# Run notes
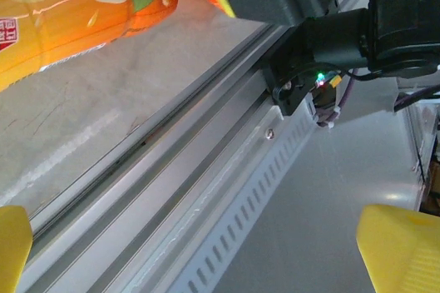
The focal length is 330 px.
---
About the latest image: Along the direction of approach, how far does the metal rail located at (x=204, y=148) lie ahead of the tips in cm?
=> 14.8 centimetres
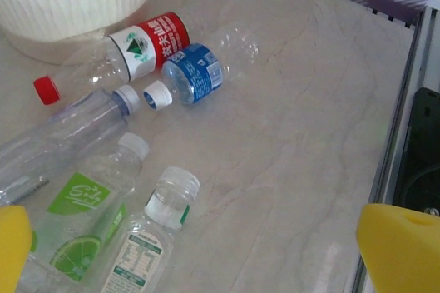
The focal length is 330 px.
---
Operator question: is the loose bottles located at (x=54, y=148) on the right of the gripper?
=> No
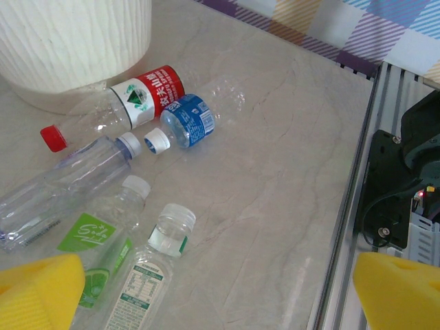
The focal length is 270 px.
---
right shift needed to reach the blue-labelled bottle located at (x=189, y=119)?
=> No
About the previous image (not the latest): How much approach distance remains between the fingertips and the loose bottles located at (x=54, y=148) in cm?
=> 20.0 centimetres
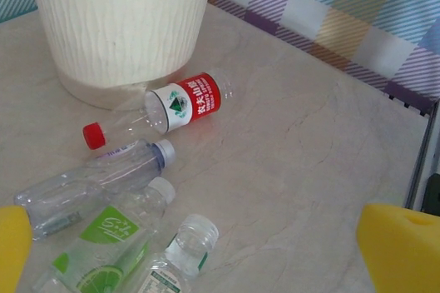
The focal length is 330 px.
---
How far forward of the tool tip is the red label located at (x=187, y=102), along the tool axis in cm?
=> 33.0 centimetres
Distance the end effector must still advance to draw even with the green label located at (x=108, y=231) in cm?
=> 15.3 centimetres
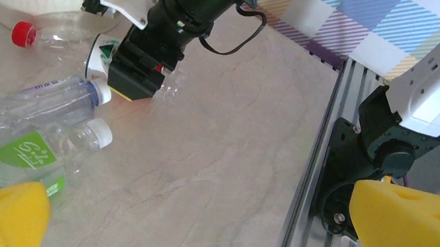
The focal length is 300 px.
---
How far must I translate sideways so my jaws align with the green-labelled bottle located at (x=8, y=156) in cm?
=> 16.6 centimetres left
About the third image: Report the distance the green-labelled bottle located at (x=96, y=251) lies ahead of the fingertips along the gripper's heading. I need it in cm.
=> 12.7 centimetres
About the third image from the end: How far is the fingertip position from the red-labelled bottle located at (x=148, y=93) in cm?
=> 31.3 centimetres
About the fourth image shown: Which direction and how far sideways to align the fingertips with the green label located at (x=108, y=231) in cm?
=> 7.8 centimetres left
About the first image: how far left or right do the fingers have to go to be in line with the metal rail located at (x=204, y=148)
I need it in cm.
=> 1.0 centimetres right
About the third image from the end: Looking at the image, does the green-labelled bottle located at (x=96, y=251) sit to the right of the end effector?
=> No
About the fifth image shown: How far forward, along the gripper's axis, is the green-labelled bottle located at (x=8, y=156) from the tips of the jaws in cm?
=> 14.1 centimetres
